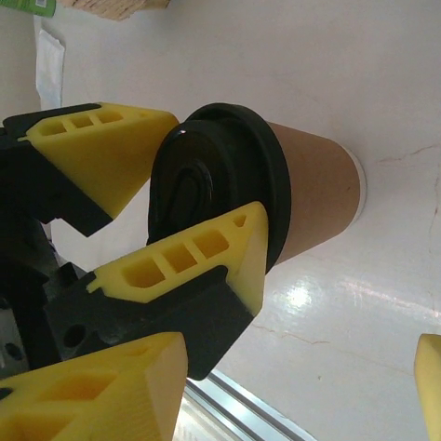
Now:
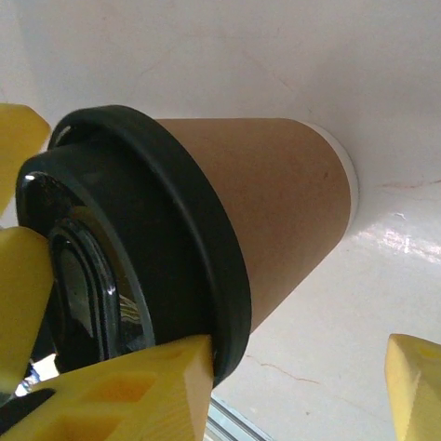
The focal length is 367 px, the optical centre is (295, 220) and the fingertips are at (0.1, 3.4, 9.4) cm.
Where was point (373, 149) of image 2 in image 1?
[373, 137]
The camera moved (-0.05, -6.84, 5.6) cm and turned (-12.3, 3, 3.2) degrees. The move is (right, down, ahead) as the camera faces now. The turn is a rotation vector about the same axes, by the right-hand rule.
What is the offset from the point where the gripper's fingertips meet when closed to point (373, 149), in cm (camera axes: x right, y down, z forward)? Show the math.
In image 1: (373, 137)
Lens distortion: small
Corrected for the turn = (373, 137) rotated by (12.3, -3, -3.2) degrees = (351, 46)
Parallax in y = 46 - 149 = -103 px
Pixels from centre = 46 - 220 = -174 px
Depth = (focal length * move down - pixels from centre * move ahead) / parallax = (367 * (-6.84) - (-174) * 5.6) / (-103) = (-2510.28 - (-974.4)) / (-103) = -1535.88 / (-103) = 14.9 cm
Right of the camera = (x - centre x) * depth / focal length = (373 - 295) * 14.9 / 367 = 3.2 cm
Down from the camera = (y - centre y) * depth / focal length = (149 - 220) * 14.9 / 367 = -2.9 cm
From the fingertips = (right, down, depth) - fingertips = (3.2, -2.9, 14.9) - (0.1, 3.4, 9.4) = (3.1, -6.3, 5.5) cm
Between the fingers? no
